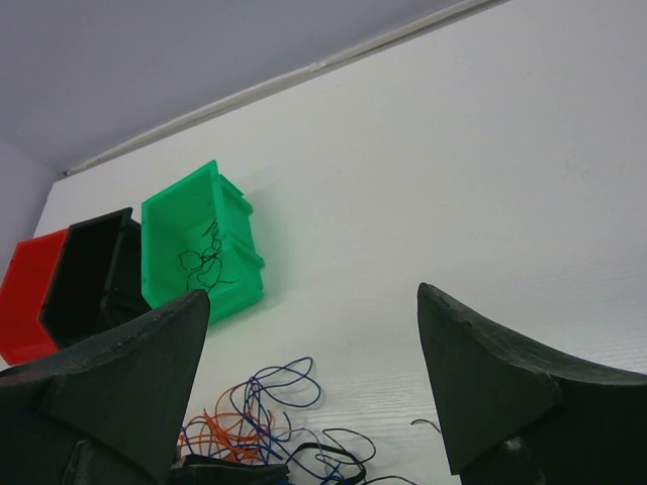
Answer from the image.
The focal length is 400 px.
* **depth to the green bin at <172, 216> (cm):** 54.0
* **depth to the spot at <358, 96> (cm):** 54.7
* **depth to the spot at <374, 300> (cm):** 40.5
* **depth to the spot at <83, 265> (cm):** 56.2
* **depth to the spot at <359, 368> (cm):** 38.1
